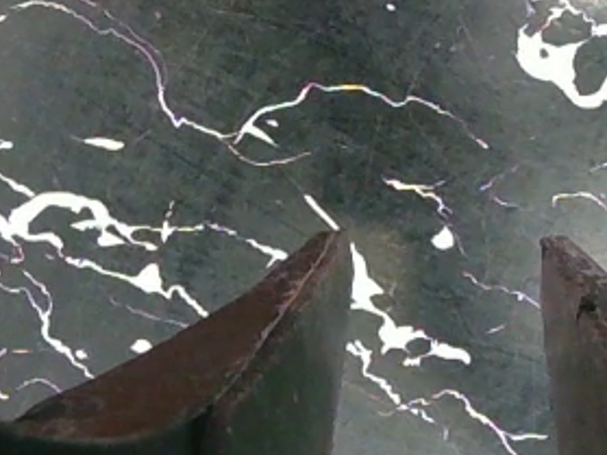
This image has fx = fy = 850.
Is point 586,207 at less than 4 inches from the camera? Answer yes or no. no
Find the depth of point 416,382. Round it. 10 inches.
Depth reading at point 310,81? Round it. It's about 9 inches away.
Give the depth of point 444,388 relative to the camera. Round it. Estimated at 9 inches.
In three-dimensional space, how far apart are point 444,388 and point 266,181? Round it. I get 3 inches.
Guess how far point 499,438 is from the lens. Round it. The depth is 10 inches.
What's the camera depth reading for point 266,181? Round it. The depth is 9 inches.
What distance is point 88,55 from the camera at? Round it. Point 88,55 sits about 9 inches away.
